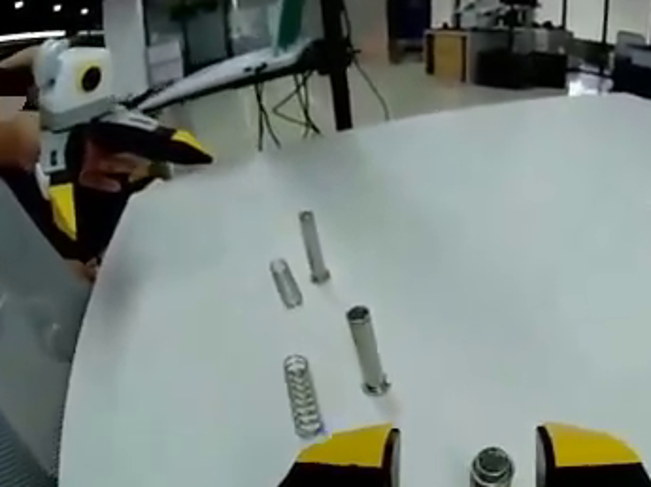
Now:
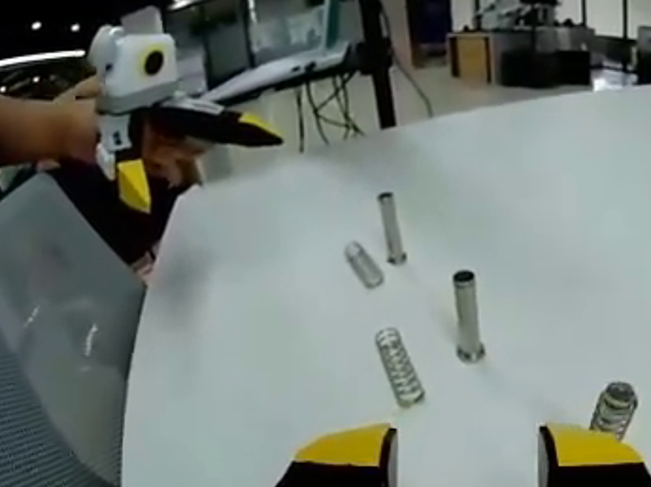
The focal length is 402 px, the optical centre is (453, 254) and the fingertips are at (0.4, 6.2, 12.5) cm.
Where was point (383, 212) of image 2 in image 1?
[304, 230]
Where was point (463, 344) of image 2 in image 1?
[366, 378]
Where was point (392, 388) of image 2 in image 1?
[294, 418]
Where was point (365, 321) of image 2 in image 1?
[281, 343]
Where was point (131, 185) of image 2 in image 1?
[60, 211]
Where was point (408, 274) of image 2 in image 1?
[329, 295]
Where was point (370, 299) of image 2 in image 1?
[289, 319]
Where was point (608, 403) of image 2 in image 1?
[478, 472]
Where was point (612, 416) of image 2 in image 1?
[484, 483]
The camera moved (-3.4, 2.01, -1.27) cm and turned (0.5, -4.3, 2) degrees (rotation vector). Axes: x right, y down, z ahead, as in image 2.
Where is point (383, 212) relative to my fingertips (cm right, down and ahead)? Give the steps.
Same point in image 1: (304, 230)
Lens distortion: too large to triangulate
Estimated depth ≈ 29.7 cm
Right of the camera = (x − centre x) × depth / focal length = (383 − 453) × 29.7 / 402 = -5.2 cm
Down from the camera = (y − centre y) × depth / focal length = (212 − 254) × 29.7 / 402 = -3.1 cm
Offset = (right, down, depth) − fingertips = (-5.2, -3.1, 29.7) − (0.4, 6.2, 12.5) = (-5.6, -9.3, 17.2) cm
Between the fingers? no
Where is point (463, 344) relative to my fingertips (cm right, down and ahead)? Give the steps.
Same point in image 1: (366, 378)
Lens distortion: small
With the camera's turn undone = (366, 378) rotated by (-0.5, 4.3, -2) degrees = (401, 383)
Shift in x = 401 − 463 = -62 px
Pixels from centre = 401 − 453 = -52 px
Depth = (focal length × move right − pixels from centre × move ahead) / shift = (402 × (-3.4) − (-52) × (-1.27)) / (-62) = (-1366.8 − 66.04) / (-62) = -1432.84 / (-62) = 23.1 cm
Right of the camera = (x − centre x) × depth / focal length = (463 − 453) × 23.1 / 402 = 0.6 cm
Down from the camera = (y − centre y) × depth / focal length = (344 − 254) × 23.1 / 402 = 5.2 cm
Offset = (right, down, depth) − fingertips = (0.6, 5.2, 23.1) − (0.4, 6.2, 12.5) = (0.2, -1.0, 10.6) cm
Between the fingers? no
